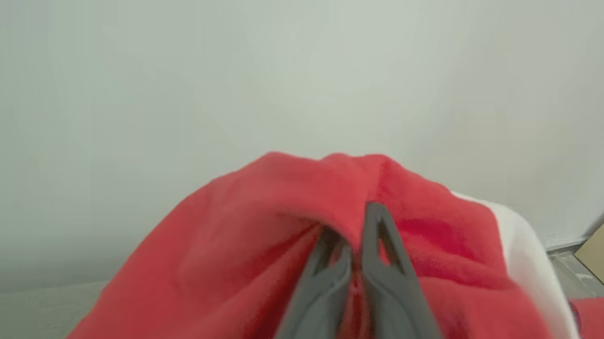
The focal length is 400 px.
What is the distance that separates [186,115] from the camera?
1.420 feet

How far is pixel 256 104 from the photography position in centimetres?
45.9

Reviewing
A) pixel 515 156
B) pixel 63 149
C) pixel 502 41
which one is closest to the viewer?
pixel 63 149

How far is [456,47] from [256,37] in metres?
0.287

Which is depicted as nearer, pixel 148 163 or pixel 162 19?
pixel 162 19

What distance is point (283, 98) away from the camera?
0.470 m

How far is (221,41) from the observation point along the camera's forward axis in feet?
1.340

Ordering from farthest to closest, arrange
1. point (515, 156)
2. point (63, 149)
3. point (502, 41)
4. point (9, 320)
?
point (515, 156)
point (502, 41)
point (63, 149)
point (9, 320)

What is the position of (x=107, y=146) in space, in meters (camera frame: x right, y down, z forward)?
(-0.188, -0.022, 0.415)

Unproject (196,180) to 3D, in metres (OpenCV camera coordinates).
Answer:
(-0.119, 0.014, 0.478)

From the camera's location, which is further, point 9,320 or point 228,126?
point 228,126

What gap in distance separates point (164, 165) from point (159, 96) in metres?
0.080

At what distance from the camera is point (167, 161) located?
0.452 m

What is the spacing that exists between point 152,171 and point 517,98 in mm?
568

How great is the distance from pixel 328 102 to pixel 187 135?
0.563ft

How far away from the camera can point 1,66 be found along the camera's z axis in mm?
345

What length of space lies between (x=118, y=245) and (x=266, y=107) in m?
0.237

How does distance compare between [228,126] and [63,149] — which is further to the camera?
[228,126]

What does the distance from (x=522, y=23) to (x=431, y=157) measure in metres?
0.236

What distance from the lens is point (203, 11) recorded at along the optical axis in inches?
15.25

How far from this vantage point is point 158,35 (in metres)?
0.381

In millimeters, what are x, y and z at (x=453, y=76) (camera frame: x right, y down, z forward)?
(221, -136, 564)

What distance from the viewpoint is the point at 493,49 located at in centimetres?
56.4
